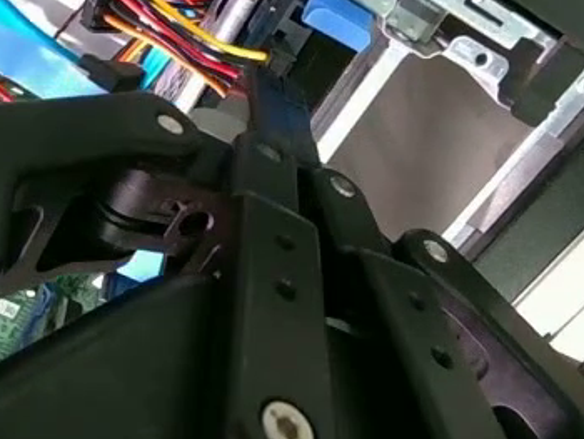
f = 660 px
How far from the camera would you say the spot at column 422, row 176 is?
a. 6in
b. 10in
b.
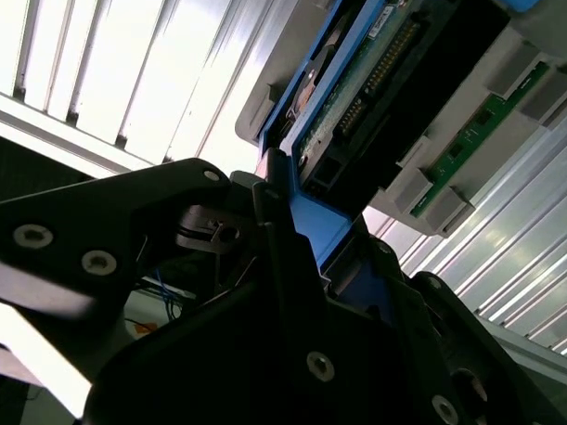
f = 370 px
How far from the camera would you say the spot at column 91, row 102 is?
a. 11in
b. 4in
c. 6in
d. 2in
a.
